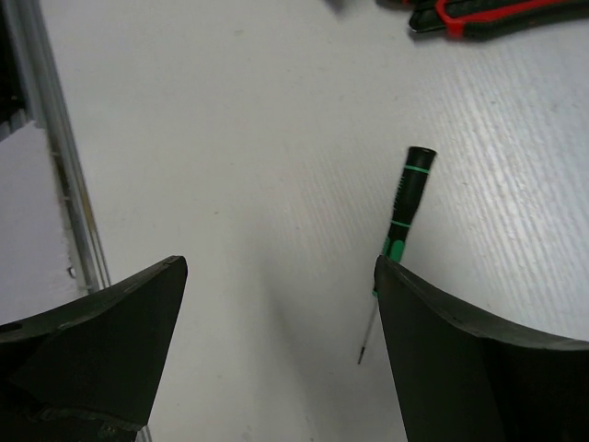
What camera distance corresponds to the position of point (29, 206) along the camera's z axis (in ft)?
1.242

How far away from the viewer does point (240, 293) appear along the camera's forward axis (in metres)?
0.282

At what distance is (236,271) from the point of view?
0.284m

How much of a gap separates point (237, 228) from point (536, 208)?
200mm

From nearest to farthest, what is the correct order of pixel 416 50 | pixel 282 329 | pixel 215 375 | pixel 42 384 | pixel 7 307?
pixel 42 384 < pixel 416 50 < pixel 282 329 < pixel 215 375 < pixel 7 307

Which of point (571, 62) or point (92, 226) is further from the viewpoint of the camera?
point (92, 226)

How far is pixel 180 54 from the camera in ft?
1.006

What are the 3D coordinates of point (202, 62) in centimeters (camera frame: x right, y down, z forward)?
(-7.6, -13.6, 29.8)

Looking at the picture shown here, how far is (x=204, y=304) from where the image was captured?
295mm

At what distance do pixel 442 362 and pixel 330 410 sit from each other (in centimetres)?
19.5

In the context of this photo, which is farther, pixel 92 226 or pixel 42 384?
pixel 92 226

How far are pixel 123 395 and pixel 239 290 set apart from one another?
18.5 cm

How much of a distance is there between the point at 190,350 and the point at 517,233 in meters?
0.257

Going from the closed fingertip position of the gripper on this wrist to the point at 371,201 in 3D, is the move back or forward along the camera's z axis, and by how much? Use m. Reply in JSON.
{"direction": "forward", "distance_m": 0.094}

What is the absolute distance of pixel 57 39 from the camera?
37.0cm

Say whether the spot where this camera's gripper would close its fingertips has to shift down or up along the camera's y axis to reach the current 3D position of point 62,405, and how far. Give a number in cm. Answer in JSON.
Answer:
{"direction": "down", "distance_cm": 2.0}

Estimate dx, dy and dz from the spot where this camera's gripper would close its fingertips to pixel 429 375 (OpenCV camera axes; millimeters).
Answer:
(41, 22, -58)

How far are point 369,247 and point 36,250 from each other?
13.66 inches

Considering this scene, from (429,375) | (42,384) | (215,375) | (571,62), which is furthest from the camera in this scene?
(215,375)

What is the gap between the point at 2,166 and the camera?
0.399 meters

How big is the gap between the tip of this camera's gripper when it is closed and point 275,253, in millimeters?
121

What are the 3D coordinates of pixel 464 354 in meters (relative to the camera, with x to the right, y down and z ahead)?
(0.035, 0.026, 0.073)

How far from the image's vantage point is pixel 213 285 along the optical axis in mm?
292

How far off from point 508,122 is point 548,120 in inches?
0.80

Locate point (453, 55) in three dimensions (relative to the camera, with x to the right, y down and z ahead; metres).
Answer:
(0.099, -0.107, 0.223)

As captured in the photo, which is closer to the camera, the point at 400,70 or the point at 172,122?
the point at 400,70

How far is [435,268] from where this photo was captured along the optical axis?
22.7 centimetres
